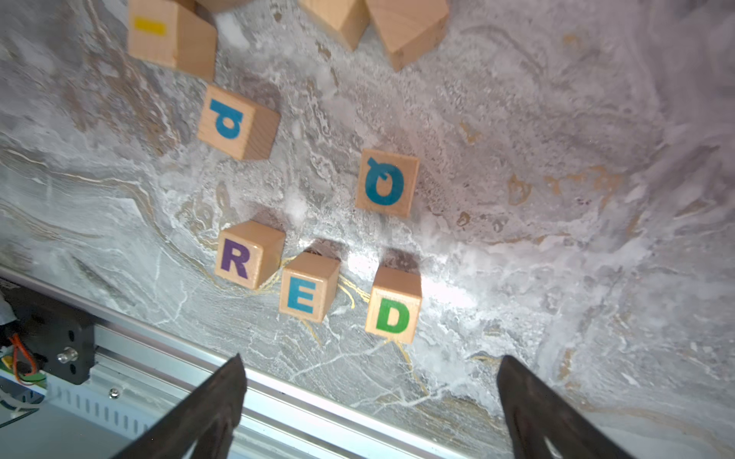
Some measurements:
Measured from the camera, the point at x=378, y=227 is 6.7 inches away.
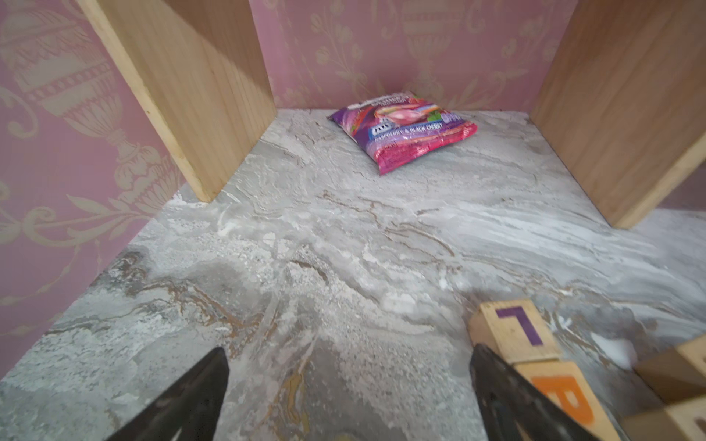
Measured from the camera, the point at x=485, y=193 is 9.7 inches away.
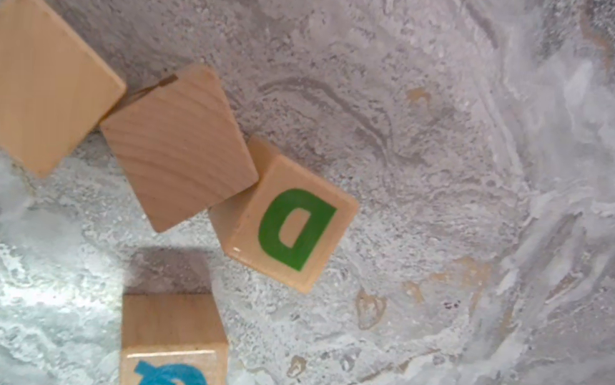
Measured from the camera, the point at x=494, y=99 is 7.1 inches away.
